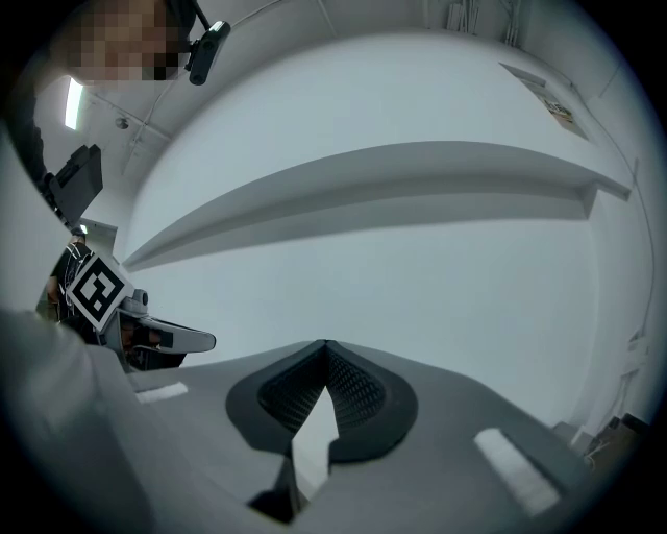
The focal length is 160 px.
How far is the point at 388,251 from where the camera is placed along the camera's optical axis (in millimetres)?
456

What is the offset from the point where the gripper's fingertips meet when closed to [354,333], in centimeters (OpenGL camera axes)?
(7.4, -15.7, -34.7)

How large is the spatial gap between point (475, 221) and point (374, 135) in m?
0.400

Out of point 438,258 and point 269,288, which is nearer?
point 438,258

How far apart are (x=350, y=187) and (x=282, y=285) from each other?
16.58 inches

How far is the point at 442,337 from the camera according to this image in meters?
0.378

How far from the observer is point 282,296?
53.8 centimetres

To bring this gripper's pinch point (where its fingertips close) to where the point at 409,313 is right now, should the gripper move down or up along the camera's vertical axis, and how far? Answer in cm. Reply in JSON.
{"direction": "down", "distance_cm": 8.8}

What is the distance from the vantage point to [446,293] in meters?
0.391

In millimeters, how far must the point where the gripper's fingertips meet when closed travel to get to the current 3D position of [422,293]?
406

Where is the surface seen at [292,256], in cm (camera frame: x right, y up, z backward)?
(-14.3, 2.9, -54.7)

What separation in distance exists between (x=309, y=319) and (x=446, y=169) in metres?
0.673

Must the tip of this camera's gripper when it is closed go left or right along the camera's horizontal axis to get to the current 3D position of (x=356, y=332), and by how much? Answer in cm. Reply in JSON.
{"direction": "right", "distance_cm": 8.0}

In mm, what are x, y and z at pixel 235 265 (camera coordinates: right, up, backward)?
(-430, -5, -629)

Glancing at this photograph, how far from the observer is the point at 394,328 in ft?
1.387

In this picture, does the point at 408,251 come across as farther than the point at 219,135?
No

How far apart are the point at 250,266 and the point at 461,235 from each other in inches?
29.86

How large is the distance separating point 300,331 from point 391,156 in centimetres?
61.0

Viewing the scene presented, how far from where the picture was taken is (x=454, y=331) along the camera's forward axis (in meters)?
0.369

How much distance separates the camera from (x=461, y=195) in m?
0.405

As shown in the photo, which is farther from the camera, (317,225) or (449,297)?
(317,225)

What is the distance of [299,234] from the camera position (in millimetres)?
549

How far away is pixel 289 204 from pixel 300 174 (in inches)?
6.04

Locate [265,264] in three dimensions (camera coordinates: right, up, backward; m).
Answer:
(-0.260, 0.000, -0.578)

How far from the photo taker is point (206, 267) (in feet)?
2.285
